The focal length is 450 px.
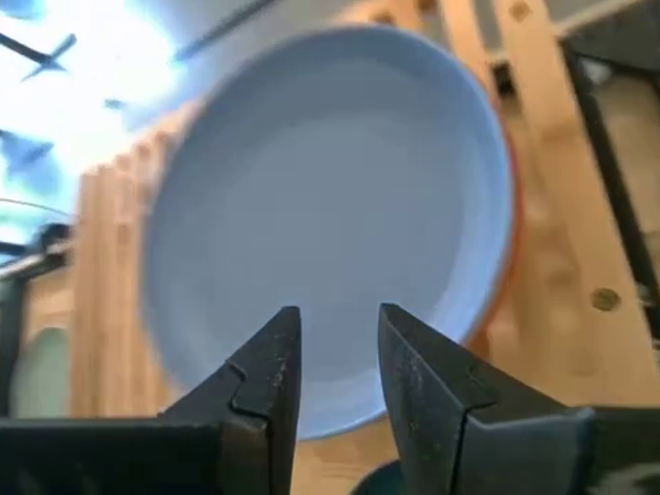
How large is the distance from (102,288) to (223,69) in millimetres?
1728

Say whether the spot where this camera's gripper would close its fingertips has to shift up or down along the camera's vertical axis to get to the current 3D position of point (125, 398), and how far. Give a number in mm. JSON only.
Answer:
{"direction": "down", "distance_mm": 92}

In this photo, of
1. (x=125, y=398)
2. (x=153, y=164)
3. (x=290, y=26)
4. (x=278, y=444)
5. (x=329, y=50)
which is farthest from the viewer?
(x=290, y=26)

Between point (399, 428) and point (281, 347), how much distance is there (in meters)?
0.029

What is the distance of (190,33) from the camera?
2.049 metres

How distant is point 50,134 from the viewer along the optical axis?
260.6cm

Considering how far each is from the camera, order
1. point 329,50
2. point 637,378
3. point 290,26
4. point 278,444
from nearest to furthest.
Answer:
point 278,444 < point 637,378 < point 329,50 < point 290,26

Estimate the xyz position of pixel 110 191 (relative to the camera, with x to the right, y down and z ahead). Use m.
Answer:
(-0.194, -0.049, 0.381)

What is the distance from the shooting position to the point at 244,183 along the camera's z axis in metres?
0.251

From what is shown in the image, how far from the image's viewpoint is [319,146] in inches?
9.31

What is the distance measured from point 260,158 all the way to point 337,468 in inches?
7.13

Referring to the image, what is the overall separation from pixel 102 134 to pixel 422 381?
8.577 feet

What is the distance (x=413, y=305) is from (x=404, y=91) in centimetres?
9.9

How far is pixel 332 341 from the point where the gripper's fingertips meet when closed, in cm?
10.7

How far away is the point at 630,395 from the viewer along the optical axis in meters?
0.179

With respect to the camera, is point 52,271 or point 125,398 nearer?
point 125,398

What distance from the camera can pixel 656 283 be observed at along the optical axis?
0.316m

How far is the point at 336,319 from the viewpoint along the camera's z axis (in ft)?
0.713

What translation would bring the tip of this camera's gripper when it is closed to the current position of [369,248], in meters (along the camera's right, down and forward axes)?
(0.016, -0.019, 0.110)

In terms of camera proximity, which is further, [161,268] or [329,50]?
[161,268]

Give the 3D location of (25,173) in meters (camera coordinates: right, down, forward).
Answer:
(-1.928, -0.467, 2.680)

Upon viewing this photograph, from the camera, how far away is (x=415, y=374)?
7.9 cm

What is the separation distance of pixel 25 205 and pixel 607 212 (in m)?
3.106

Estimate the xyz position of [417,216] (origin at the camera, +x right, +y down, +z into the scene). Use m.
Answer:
(0.040, -0.014, 0.210)

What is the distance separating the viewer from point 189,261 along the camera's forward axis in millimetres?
251

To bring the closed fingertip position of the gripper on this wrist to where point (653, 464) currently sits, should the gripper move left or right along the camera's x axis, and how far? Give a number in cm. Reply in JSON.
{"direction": "right", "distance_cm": 2.4}
